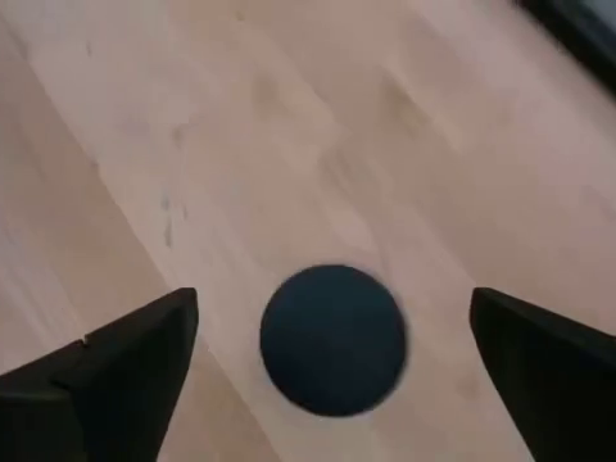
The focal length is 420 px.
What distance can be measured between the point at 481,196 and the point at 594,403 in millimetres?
198

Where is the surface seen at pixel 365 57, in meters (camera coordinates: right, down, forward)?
(0.037, -0.114, 0.274)

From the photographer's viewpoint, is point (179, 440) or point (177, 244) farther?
point (177, 244)

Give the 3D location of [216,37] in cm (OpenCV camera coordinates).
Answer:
(-6.0, -12.6, 27.0)

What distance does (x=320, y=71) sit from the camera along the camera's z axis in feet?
0.882

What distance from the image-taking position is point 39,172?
23.6 cm

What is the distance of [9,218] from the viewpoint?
0.746 ft

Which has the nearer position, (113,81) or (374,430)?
(374,430)

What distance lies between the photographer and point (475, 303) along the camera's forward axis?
0.108 metres

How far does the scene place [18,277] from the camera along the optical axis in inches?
8.63

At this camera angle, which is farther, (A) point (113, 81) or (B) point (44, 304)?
(A) point (113, 81)

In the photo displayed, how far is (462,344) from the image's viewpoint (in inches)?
8.97

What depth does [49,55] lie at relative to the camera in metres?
0.258

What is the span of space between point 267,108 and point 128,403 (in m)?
0.216

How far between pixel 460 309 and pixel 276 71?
0.183 meters

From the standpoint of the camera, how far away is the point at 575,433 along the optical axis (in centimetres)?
7.4

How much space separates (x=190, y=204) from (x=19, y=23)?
17.1 centimetres
